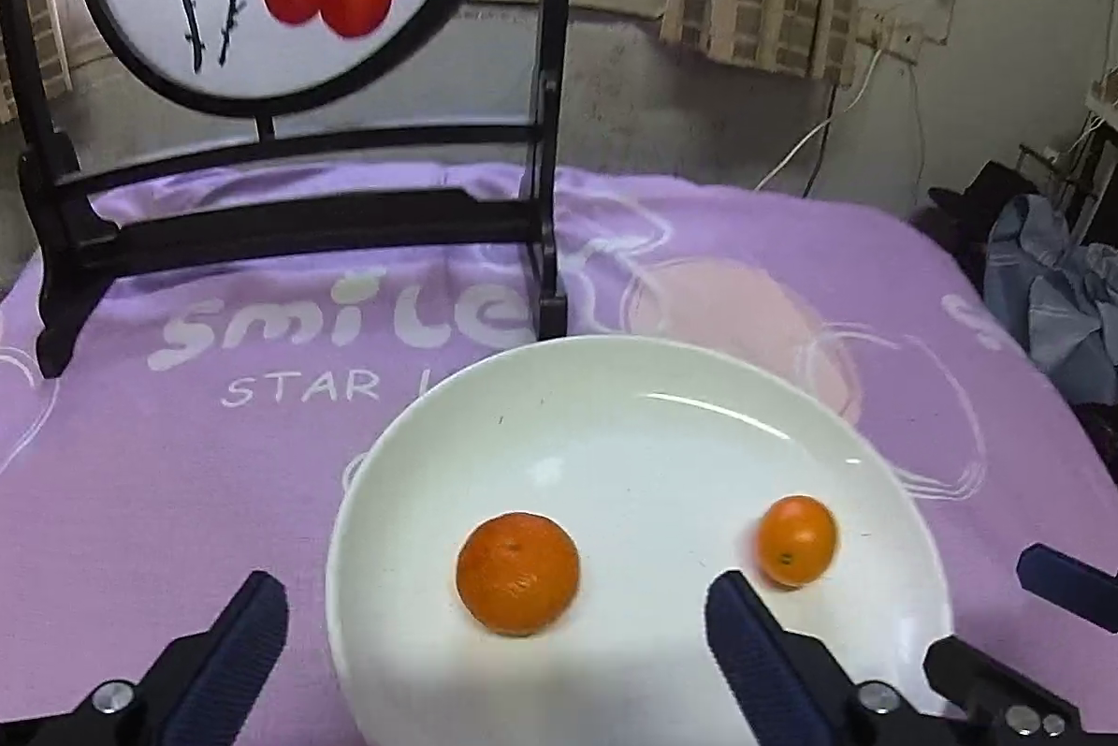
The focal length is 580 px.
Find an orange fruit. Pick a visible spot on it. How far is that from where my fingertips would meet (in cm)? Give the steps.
Where the fingertips would meet: pixel (493, 577), depth ≈ 13.1 cm
Orange fruit: pixel (515, 563), depth ≈ 19.1 cm
Forward = object depth - fingertip depth = 19.1 - 13.1 = 6.0 cm
Right of the fingertips ≈ 0.7 cm
Down from the fingertips ≈ 1.2 cm
Total distance = sqrt(forward^2 + right^2 + down^2) = sqrt(6.0^2 + 0.7^2 + 1.2^2) = 6.2 cm
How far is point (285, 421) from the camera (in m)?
0.28
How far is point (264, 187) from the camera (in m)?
0.43
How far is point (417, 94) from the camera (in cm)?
84.0
